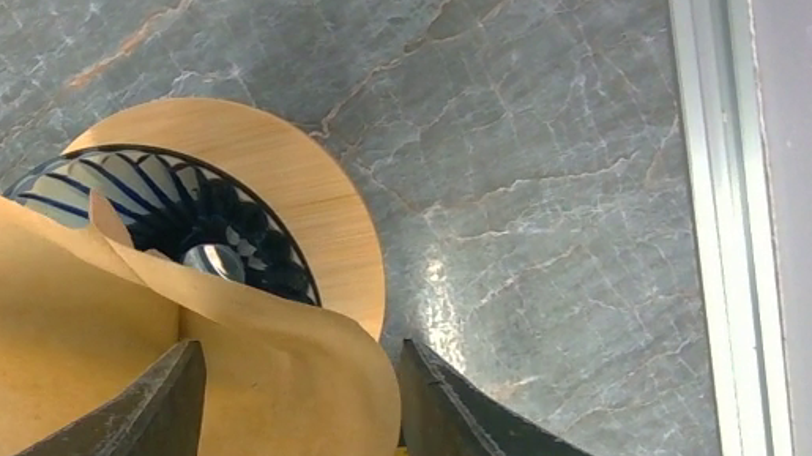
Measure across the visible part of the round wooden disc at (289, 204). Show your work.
True size ≈ 9.0 cm
Endpoints: (128, 108), (382, 260)
Apparent size = sqrt((382 - 128)^2 + (260 - 108)^2) = 296 px
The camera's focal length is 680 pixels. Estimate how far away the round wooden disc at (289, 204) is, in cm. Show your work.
Distance from the camera = focal length * true size / apparent size = 680 * 9.0 / 296 = 20.7 cm
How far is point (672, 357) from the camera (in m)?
0.345
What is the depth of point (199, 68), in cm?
34.2
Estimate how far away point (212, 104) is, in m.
0.204
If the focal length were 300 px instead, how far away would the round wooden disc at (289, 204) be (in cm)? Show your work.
Distance from the camera = focal length * true size / apparent size = 300 * 9.0 / 296 = 9.1 cm
